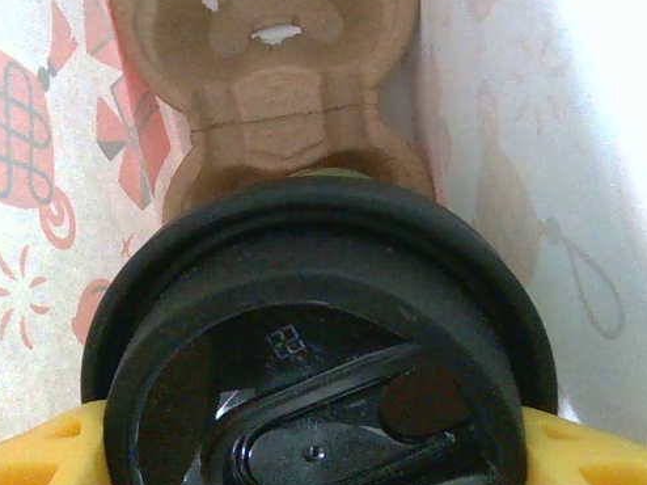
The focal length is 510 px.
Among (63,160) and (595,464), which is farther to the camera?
(63,160)

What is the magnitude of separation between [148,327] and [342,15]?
15.9 cm

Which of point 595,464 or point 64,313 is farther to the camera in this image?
point 64,313

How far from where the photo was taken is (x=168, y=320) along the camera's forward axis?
7.3cm

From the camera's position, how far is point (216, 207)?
3.40 inches

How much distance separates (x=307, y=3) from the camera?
0.195 m

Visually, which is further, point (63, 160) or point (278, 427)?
point (63, 160)

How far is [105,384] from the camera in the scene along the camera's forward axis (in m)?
0.095

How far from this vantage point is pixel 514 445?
0.076 metres

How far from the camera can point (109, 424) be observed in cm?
7.7

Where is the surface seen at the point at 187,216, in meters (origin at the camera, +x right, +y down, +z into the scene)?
(-0.023, -0.004, 0.088)

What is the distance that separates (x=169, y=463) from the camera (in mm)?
81

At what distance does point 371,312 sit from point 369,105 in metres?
0.135

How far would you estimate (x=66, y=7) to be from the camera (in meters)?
0.142

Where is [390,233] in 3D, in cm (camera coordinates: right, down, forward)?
(1.1, -0.1, 8.7)

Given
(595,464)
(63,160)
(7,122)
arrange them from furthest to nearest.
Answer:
(63,160), (7,122), (595,464)

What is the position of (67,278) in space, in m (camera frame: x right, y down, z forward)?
(-0.068, 0.010, 0.134)

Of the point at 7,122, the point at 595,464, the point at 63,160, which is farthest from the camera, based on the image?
the point at 63,160

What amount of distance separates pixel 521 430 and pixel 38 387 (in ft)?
0.343

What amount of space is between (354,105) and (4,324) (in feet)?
0.444

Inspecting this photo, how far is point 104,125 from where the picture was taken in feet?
0.527

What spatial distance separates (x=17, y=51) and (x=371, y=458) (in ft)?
0.392

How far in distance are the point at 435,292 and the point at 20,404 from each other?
0.094 metres
